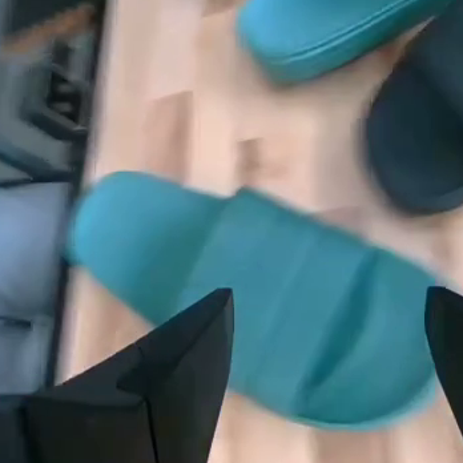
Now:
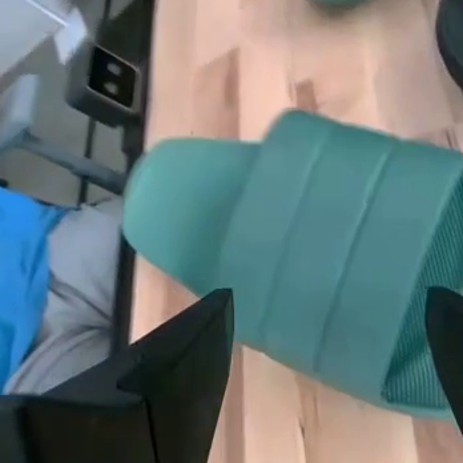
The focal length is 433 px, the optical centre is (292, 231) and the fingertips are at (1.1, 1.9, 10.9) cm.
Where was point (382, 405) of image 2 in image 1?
[292, 419]
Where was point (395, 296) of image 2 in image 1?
[312, 340]
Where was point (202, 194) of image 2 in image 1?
[155, 230]
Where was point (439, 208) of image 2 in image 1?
[346, 281]
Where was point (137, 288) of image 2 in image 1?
[81, 302]
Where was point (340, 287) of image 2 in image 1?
[273, 330]
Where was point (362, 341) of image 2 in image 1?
[285, 367]
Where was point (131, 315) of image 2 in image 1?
[67, 328]
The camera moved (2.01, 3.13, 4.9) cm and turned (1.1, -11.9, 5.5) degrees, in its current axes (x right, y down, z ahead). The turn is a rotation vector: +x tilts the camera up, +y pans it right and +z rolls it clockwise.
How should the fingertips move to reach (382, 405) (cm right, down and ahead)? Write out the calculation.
In image 1: (292, 419)
Lens distortion: small
With the camera's turn undone = (292, 419) rotated by (-1.1, 11.9, -5.5) degrees = (403, 429)
Disparity in y = 429 - 405 = 24 px
Pixels from centre = 429 - 231 = 198 px
Depth = (focal length * move down - pixels from centre * move ahead) / disparity = (433 * 3.13 - 198 * 4.9) / 24 = (1355.29 - 970.2) / 24 = 385.09 / 24 = 16.0 cm
Right of the camera = (x - centre x) * depth / focal length = (382 - 292) * 16.0 / 433 = 3.3 cm
Down from the camera = (y - centre y) * depth / focal length = (405 - 231) * 16.0 / 433 = 6.4 cm
From the fingertips = (right, down, depth) - fingertips = (3.3, 6.4, 16.0) - (1.1, 1.9, 10.9) = (2.2, 4.5, 5.1) cm
If I closed now, would that point be between the fingertips? no
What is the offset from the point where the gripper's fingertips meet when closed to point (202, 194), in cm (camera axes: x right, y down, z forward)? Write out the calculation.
In image 1: (155, 230)
Lens distortion: small
With the camera's turn undone = (155, 230) rotated by (-1.1, 11.9, -5.5) degrees = (250, 247)
Disparity in y = 247 - 194 = 53 px
Pixels from centre = 247 - 231 = 16 px
Depth = (focal length * move down - pixels from centre * move ahead) / disparity = (433 * 3.13 - 16 * 4.9) / 53 = (1355.29 - 78.4) / 53 = 1276.89 / 53 = 24.1 cm
Right of the camera = (x - centre x) * depth / focal length = (202 - 292) * 24.1 / 433 = -5.0 cm
Down from the camera = (y - centre y) * depth / focal length = (194 - 231) * 24.1 / 433 = -2.1 cm
From the fingertips = (right, down, depth) - fingertips = (-5.0, -2.1, 24.1) - (1.1, 1.9, 10.9) = (-6.1, -4.0, 13.2) cm
If I closed now, would that point be between the fingertips? no
